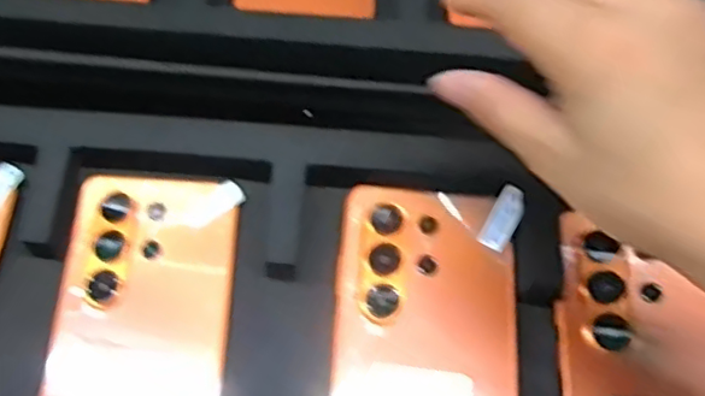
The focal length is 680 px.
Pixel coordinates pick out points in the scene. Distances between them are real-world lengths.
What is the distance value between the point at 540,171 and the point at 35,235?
8.63 inches

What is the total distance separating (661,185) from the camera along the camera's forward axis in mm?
216

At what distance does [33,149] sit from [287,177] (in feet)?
0.412

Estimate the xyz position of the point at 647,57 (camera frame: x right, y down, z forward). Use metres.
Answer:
(0.083, -0.041, 0.215)

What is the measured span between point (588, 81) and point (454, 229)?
128 millimetres

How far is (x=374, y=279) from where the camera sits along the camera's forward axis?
1.058 ft

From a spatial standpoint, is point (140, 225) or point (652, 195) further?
point (140, 225)

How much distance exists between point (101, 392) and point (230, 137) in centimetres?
13.4

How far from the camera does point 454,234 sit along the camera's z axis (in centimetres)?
33.8

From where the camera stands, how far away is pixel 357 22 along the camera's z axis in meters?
0.381

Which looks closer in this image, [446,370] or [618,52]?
[618,52]

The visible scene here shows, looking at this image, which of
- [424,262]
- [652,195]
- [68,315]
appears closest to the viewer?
[652,195]

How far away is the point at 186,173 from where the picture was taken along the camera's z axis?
33.2cm

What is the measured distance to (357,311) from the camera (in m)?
0.315

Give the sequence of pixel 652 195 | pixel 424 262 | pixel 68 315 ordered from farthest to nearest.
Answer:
1. pixel 424 262
2. pixel 68 315
3. pixel 652 195

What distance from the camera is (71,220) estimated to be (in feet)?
1.024

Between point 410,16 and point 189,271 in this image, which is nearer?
point 189,271

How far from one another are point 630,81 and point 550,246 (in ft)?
0.421

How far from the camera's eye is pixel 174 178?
1.082 ft

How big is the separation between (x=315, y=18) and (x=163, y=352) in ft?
0.649

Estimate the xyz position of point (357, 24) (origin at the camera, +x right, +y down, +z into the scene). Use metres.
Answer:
(0.001, -0.095, 0.381)

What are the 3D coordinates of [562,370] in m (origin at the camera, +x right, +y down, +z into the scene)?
(0.088, 0.075, 0.317)

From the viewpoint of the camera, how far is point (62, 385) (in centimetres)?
28.4
